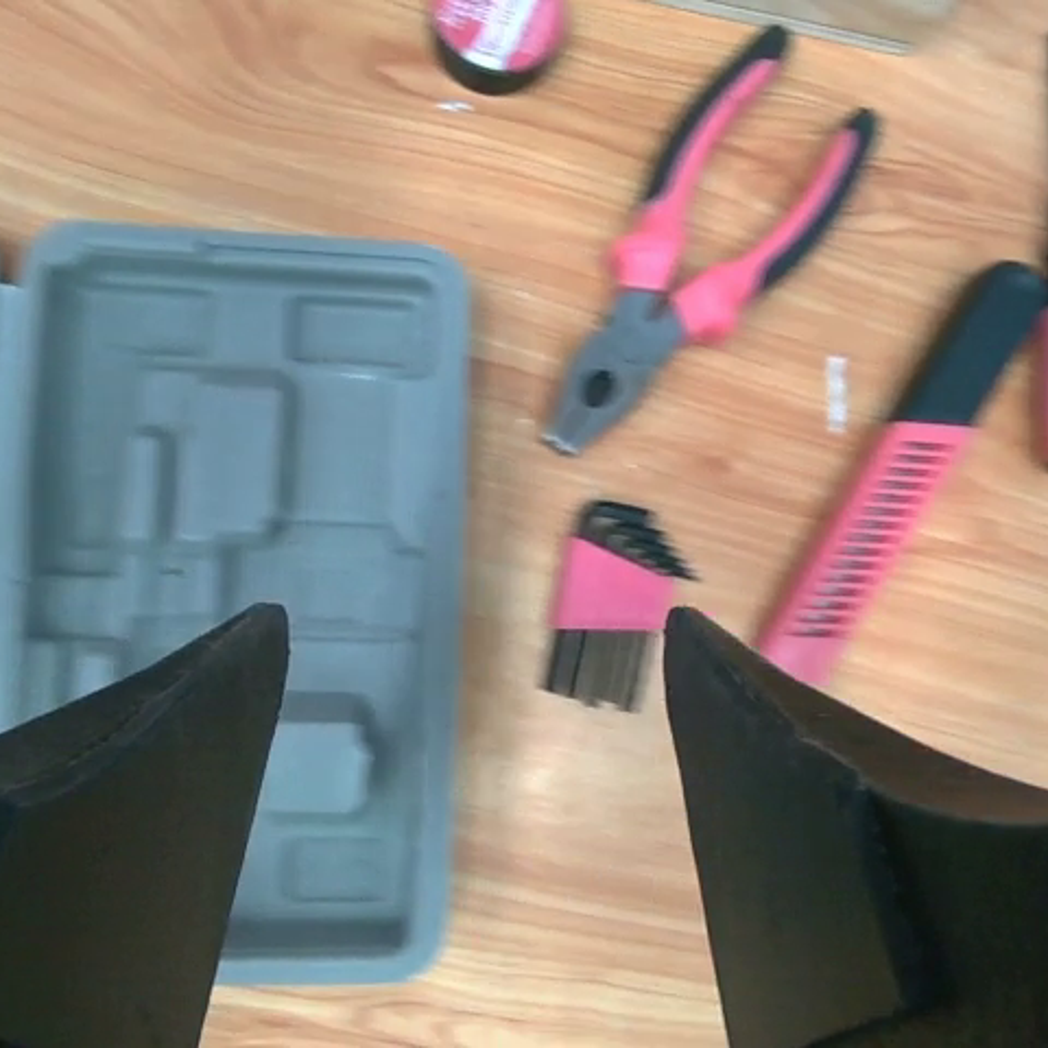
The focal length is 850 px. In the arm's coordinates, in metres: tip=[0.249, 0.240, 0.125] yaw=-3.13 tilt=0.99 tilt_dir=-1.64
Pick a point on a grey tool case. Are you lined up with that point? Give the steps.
Grey tool case: pixel (81, 459)
Where the gripper would land if it went straight down: (443, 627)
Offset right in the picture ~ -0.101 m
Offset up in the picture ~ 0.045 m
Picture right, in the arm's axes = (cos(yaw), sin(yaw)) = (cos(-3.13), sin(-3.13)) = (-1.000, -0.012)
Picture up, in the arm's axes = (-sin(yaw), cos(yaw)) = (0.012, -1.000)
Move = offset right * picture right + offset up * picture up = -0.101 * (-1.000, -0.012) + 0.045 * (0.012, -1.000) = (0.102, -0.044) m
New position = tip + move = (0.249, 0.240) + (0.102, -0.044) = (0.351, 0.196) m
Length of the move = sqrt(0.102**2 + (-0.044)**2) = 0.111 m
Lined up (within 0.02 m)? 0.111 >= 0.02, so no
